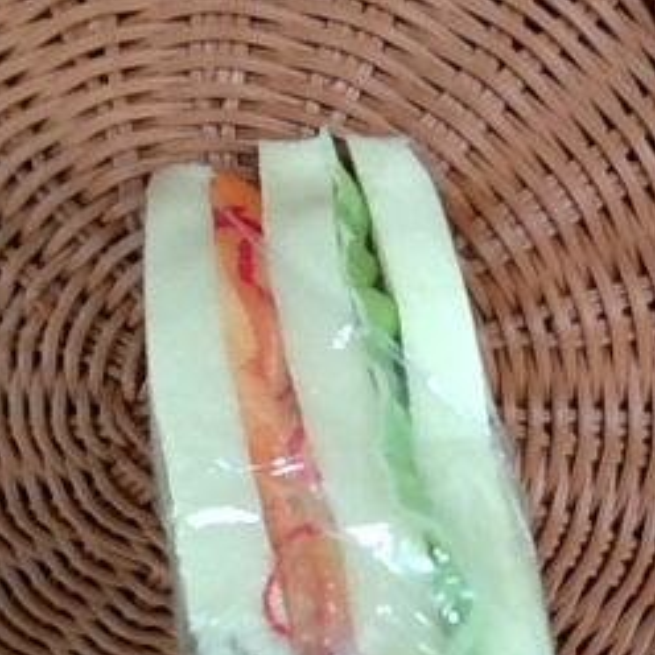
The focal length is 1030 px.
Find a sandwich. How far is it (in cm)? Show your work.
Position in the image: (357, 582)
Edge pixels: (178, 596), (532, 552)
Apparent size = √((532 − 178)² + (596 − 552)²) = 357 px
True size ≈ 4.9 cm
Depth = focal length × true size ÷ apparent size = 1030 × 4.9 ÷ 357 = 14.1 cm
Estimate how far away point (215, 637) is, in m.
0.136
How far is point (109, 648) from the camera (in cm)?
21.9
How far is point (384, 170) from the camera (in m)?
0.172
